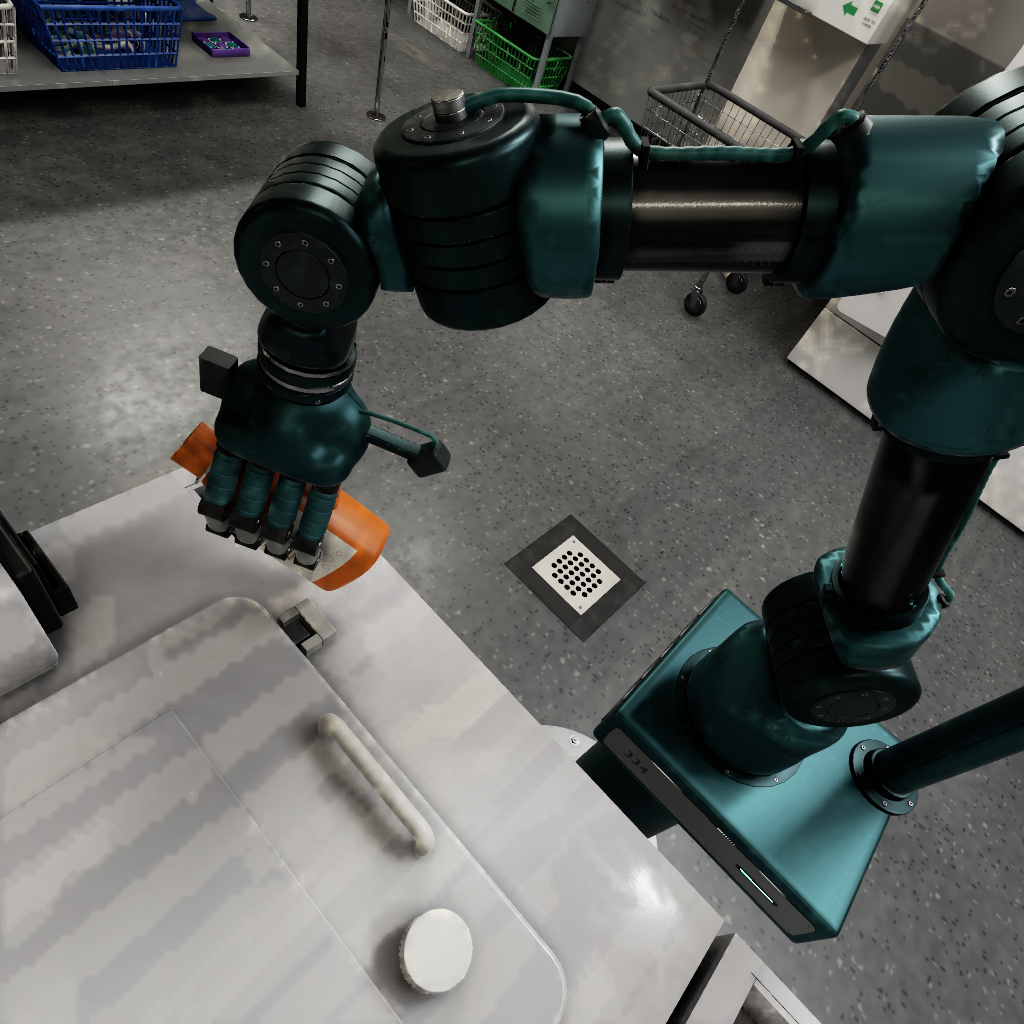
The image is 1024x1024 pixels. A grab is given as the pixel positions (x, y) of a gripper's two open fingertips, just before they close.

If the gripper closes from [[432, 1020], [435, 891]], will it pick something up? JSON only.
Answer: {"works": true}

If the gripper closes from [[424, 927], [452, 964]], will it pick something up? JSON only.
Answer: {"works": false, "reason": "too_narrow"}

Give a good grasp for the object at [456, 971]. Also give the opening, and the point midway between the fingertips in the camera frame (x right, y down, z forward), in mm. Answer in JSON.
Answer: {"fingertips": [[416, 899], [450, 1008]], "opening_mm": 69, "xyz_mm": [-56, 309, 455]}

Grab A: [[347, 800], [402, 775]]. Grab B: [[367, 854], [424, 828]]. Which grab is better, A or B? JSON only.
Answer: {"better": "A", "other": "off_balance"}

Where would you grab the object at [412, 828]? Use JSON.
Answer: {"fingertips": [[355, 800], [391, 769]]}

